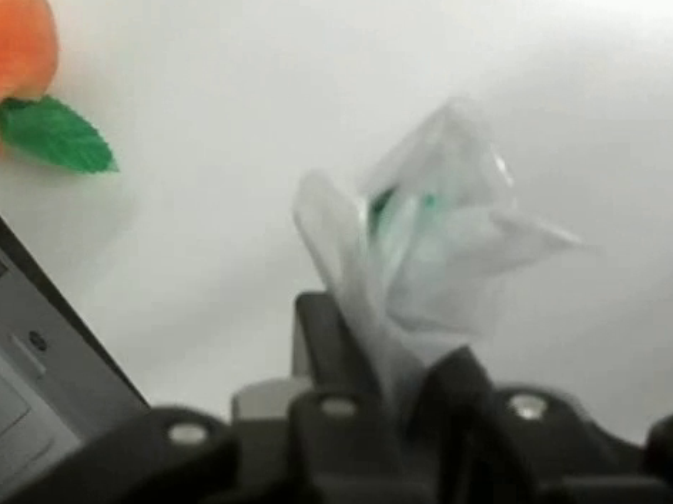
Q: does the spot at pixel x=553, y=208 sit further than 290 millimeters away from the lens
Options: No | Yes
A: Yes
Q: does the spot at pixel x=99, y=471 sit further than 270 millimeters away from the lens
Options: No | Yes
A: No
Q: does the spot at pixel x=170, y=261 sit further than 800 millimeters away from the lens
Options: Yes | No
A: No
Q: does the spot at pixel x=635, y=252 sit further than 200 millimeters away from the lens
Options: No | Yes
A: Yes
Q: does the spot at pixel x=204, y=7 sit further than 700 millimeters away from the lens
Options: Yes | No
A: No
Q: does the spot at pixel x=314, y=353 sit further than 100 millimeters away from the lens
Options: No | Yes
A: Yes
